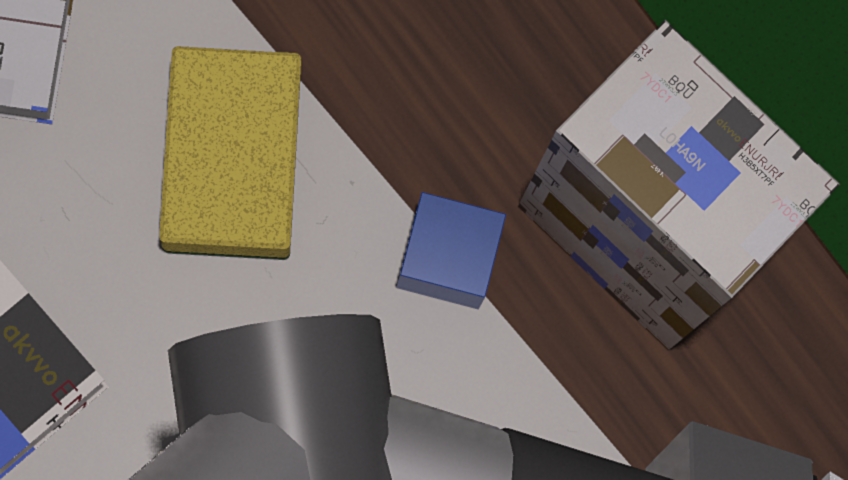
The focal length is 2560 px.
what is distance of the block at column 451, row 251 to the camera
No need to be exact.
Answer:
113 centimeters
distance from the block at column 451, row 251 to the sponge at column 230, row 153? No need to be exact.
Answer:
11 centimeters
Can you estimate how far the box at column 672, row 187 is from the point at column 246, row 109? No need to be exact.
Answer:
22 centimeters
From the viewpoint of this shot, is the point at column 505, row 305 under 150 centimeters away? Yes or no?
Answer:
yes
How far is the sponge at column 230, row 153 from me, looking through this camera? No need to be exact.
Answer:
114 centimeters
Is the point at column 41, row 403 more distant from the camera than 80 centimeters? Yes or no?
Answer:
yes
